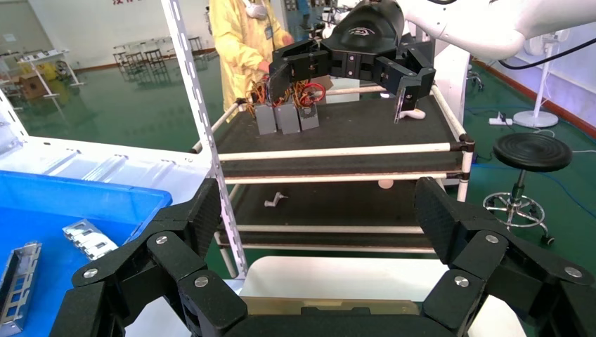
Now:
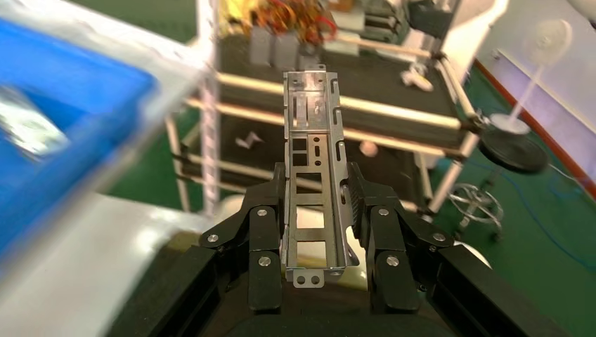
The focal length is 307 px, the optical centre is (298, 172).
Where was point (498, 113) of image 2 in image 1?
[522, 111]
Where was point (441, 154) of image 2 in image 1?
[445, 176]
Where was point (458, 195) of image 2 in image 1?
[494, 205]
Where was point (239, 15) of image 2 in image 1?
[244, 97]
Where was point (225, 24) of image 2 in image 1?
[235, 108]
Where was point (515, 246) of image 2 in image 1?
[573, 246]
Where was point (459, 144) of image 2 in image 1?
[460, 163]
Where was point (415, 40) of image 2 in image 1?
hidden
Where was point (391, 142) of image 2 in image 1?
[396, 176]
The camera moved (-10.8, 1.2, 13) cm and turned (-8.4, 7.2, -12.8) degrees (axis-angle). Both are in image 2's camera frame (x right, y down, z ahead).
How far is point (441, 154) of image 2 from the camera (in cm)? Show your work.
In image 1: (445, 176)
Lens distortion: small
Corrected for the turn = (445, 176) rotated by (8.4, -7.2, 12.8) degrees = (401, 159)
Shift in x = 401 - 441 = -40 px
Pixels from centre = 401 - 298 = 103 px
Depth = (focal length * move right - pixels from centre * move ahead) / shift = (307 * (-10.8) - 103 * 13) / (-40) = (-3315.6 - 1339) / (-40) = -4654.6 / (-40) = 116.4 cm
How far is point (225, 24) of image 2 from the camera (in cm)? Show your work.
In image 1: (235, 108)
Lens distortion: small
Corrected for the turn = (235, 108) rotated by (8.4, -7.2, 12.8) degrees = (212, 38)
Shift in y = 38 - 24 = 14 px
Pixels from centre = 38 - 172 = -134 px
Depth = (focal length * move down - pixels from centre * move ahead) / shift = (307 * 1.2 - (-134) * 13) / 14 = (368.4 - (-1742)) / 14 = 2110.4 / 14 = 150.7 cm
